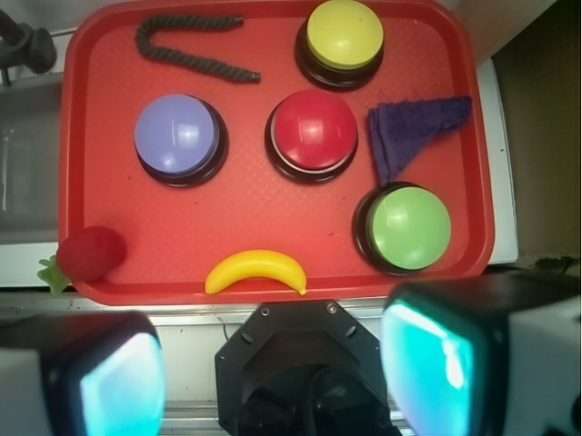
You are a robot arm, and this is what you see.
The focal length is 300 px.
- The point at (432, 55) is how far from the camera, in centimeters?
- I'd say 29.7 centimetres.
- depth of the red button
Measure in centimeters.
- That's 25.4 centimetres.
- the point at (151, 145) vs the point at (407, 64), which is further away
- The farther one is the point at (407, 64).
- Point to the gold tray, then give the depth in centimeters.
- I can't see the gold tray here.
- Find the distance between the red tray at (265, 222) and the camera. Measure in centimeters.
- Roughly 28.4 centimetres from the viewpoint.
